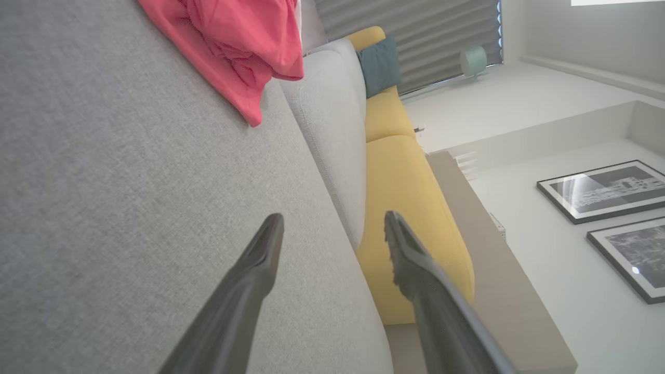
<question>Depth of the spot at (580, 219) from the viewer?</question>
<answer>Approx. 132.9cm.</answer>
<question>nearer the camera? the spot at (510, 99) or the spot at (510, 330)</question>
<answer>The spot at (510, 330).</answer>
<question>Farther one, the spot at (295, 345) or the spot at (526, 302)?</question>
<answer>The spot at (526, 302).</answer>
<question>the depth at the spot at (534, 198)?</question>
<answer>Approx. 159.4cm.</answer>
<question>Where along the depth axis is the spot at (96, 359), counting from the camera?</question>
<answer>Approx. 11.2cm.</answer>
